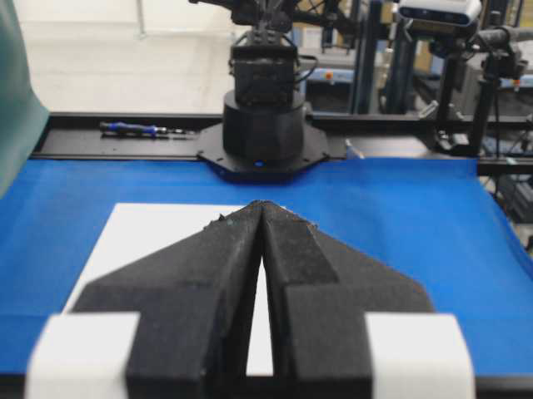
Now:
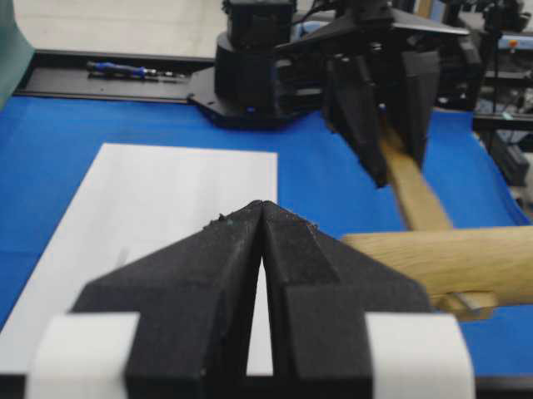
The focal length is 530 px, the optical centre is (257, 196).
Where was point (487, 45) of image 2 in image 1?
[487, 91]
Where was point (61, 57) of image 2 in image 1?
[74, 119]
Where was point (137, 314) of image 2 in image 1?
on the gripper
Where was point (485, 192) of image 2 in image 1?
[493, 238]
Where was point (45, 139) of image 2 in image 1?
[60, 200]
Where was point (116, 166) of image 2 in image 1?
[129, 226]
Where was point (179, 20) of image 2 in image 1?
[187, 72]
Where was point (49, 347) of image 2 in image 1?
on the gripper
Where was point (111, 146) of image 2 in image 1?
[124, 206]
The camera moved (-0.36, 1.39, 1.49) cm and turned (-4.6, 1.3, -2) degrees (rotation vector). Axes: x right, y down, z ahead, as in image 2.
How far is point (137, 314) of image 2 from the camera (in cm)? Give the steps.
In image 1: it moves with the camera, so can't triangulate
Depth by eye ≈ 7.8 cm
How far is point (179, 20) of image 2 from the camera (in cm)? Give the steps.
In image 1: (187, 72)
Lens distortion: small
Corrected for the turn = (187, 72) rotated by (4.6, -1.3, 2) degrees = (178, 23)
Disparity in y = 23 - 20 = 3 px, too small to triangulate
Depth by eye ≈ 353.1 cm
